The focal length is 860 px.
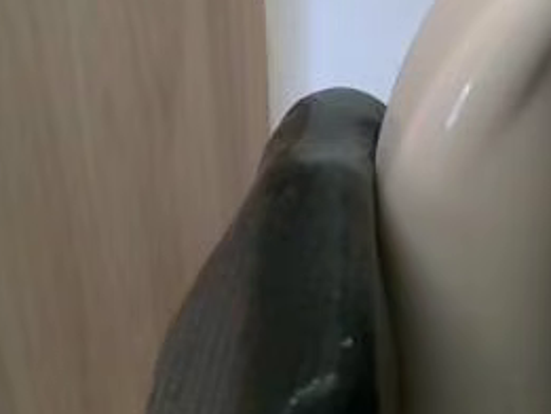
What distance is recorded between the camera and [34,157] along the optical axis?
2.894 feet

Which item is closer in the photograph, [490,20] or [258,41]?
[490,20]

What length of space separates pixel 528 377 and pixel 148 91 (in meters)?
0.875

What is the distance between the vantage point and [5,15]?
806mm

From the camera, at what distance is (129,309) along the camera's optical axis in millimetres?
1037

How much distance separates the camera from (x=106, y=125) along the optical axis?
0.913 m

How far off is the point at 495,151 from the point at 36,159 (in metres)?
0.860

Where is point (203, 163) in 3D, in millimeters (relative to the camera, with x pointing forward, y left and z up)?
(1010, 82, 52)

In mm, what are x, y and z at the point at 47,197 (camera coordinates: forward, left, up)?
(911, 232, 12)

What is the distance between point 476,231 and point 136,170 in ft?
2.969

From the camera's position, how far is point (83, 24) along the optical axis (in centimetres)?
85.0

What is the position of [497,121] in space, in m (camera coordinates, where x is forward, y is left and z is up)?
(0.064, -0.017, 0.007)

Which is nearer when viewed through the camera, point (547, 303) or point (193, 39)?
point (547, 303)

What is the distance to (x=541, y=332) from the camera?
0.241 ft

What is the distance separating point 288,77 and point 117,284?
306mm

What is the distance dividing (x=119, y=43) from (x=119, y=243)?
23.3cm

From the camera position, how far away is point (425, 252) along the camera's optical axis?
70mm

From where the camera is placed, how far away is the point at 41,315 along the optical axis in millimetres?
967

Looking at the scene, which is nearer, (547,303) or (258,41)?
(547,303)

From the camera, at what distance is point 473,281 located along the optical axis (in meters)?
0.070

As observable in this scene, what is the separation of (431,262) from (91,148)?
0.871 m
